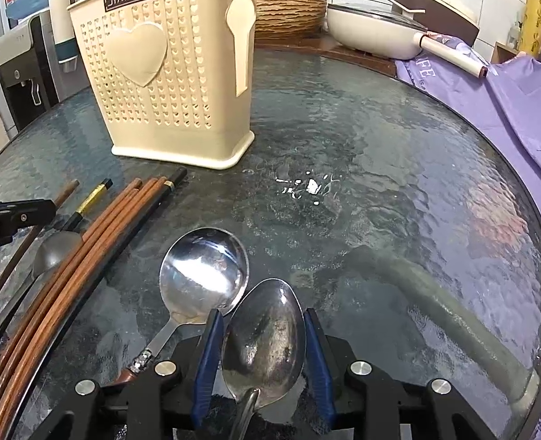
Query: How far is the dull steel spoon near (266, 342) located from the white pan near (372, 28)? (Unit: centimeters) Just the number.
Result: 71.2
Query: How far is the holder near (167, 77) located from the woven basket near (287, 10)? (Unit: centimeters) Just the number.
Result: 63.0
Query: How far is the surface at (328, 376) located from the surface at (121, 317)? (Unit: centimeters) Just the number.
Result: 11.4
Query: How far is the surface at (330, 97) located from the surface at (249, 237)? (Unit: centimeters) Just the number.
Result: 26.7
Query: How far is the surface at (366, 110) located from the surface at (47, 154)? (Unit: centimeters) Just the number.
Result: 40.6
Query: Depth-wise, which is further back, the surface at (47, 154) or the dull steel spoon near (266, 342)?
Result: surface at (47, 154)
